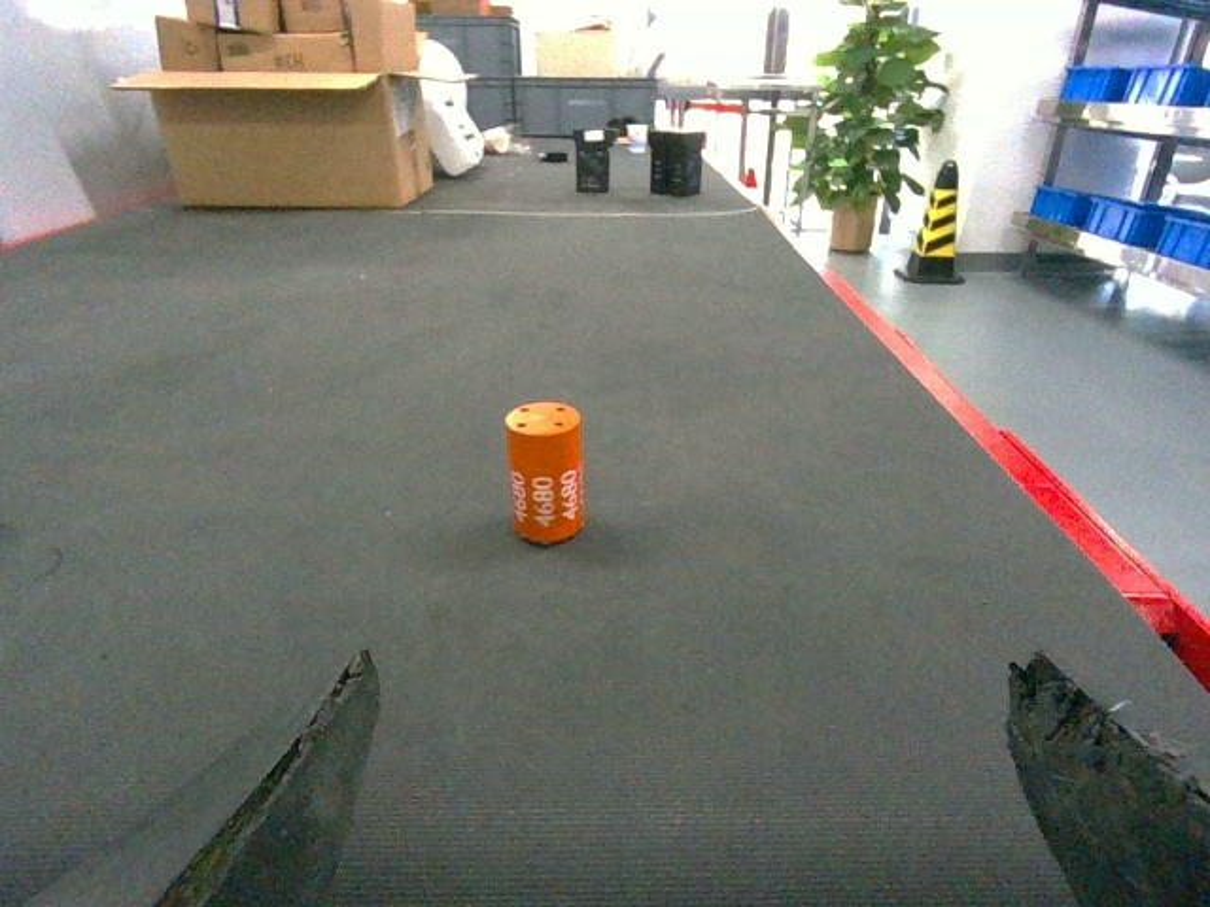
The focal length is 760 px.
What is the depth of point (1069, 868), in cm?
10.0
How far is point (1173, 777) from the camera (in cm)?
7.4
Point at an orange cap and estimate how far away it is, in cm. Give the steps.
Pixel: (543, 429)
Endpoints: (541, 402), (549, 542)
Apparent size = √((549 − 541)² + (542 − 402)²) = 140 px
Actual size ≈ 8.5 cm
Distance = focal length × actual size ÷ apparent size = 760 × 8.5 ÷ 140 = 46.1 cm
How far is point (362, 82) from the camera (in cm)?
134.9
